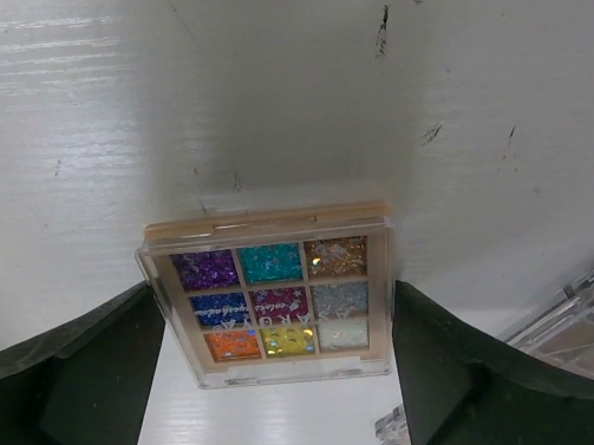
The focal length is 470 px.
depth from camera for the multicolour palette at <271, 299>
0.147 m
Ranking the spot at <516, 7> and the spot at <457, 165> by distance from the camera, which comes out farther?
the spot at <457, 165>
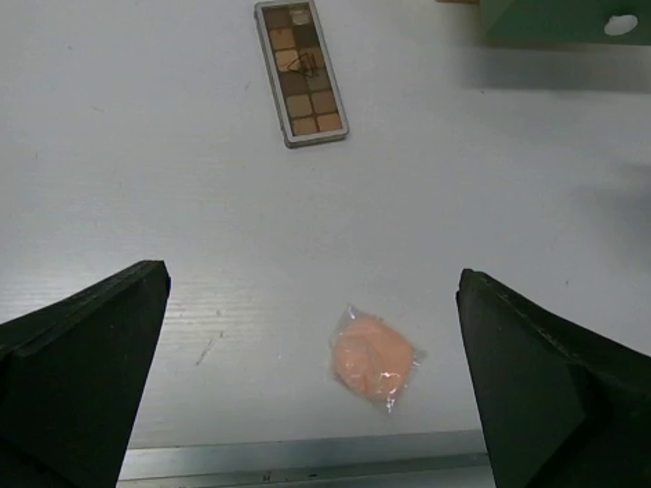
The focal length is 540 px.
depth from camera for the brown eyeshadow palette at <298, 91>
0.436 m
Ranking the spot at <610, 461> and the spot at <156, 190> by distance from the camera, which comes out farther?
the spot at <156, 190>
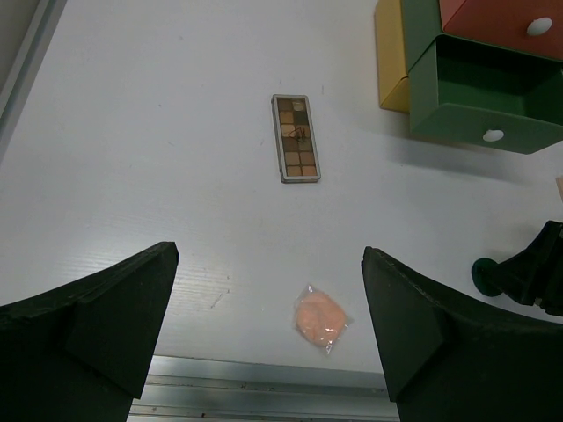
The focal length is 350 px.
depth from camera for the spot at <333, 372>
0.393 m
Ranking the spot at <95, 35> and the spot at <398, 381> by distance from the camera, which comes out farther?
the spot at <95, 35>
